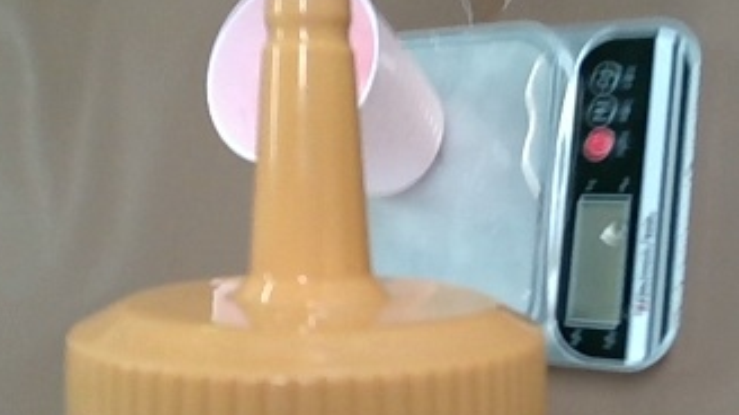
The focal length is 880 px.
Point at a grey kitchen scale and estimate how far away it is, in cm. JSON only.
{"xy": [550, 201], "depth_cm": 36.7}
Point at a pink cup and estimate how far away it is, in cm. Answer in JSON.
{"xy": [402, 111], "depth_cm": 33.8}
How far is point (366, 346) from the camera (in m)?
0.078
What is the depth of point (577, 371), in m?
0.387
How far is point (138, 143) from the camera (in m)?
0.518
